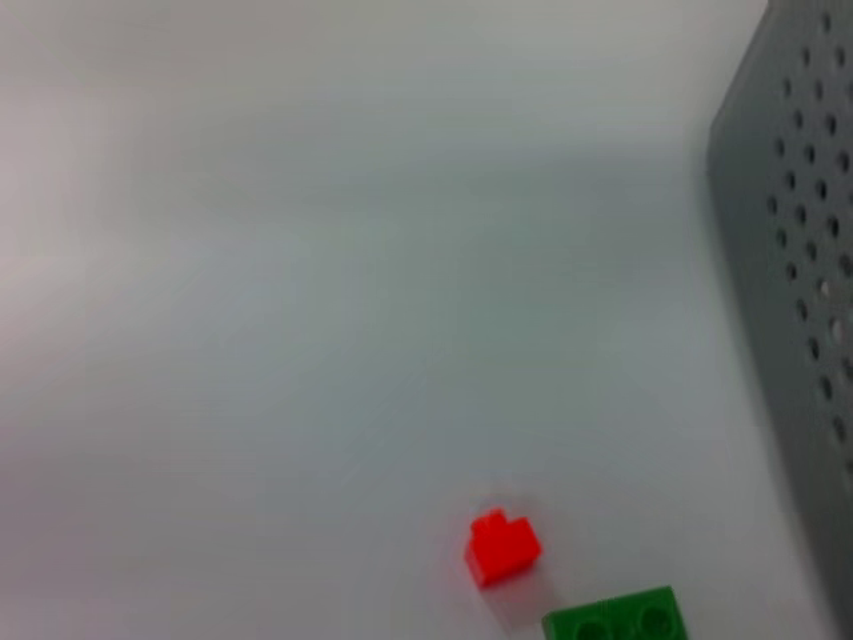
line length the small red block near x=503, y=547 to the green block near x=616, y=620: 31 mm.
the small red block near x=503, y=547 width (real): 18 mm.
